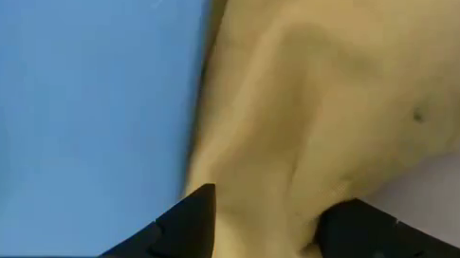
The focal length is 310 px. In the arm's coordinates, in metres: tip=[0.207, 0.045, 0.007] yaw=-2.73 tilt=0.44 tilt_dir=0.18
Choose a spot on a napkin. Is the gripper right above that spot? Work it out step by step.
Napkin: pixel (260, 188)
Going straight down, the gripper lands at: (277, 176)
Offset right in the image ≈ -0.007 m
Offset up in the image ≈ -0.006 m
Image right, in the arm's axes = (cos(yaw), sin(yaw)) = (cos(-2.73), sin(-2.73)) = (-0.916, -0.400)
Image up, in the arm's axes = (-sin(yaw), cos(yaw)) = (0.400, -0.916)
Move = offset right * image right + offset up * image up = -0.007 * (-0.916, -0.400) + (-0.006) * (0.400, -0.916) = (0.004, 0.008) m
New position = tip + move = (0.207, 0.045) + (0.004, 0.008) = (0.211, 0.053) m
Length of the move = sqrt(0.004^2 + 0.008^2) = 0.009 m
Lined up (within 0.02 m)? 0.009 < 0.02, so yes
